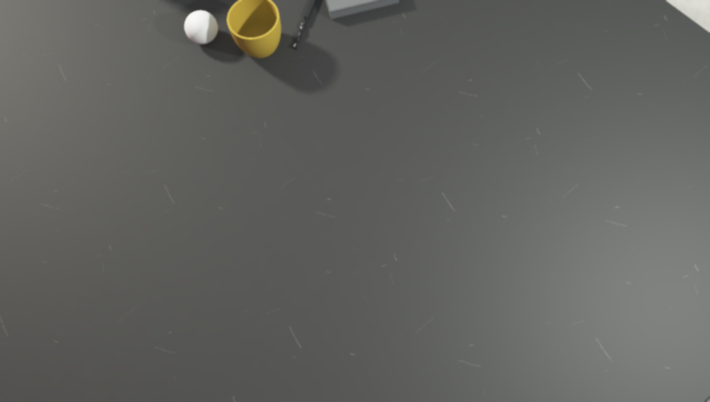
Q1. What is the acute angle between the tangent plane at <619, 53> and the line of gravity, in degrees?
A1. 90°

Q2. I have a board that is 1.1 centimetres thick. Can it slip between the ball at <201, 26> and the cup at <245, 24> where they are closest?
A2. Yes

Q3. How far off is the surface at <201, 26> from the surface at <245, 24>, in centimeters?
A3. 5.3 centimetres

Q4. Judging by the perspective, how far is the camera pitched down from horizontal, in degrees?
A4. 67°

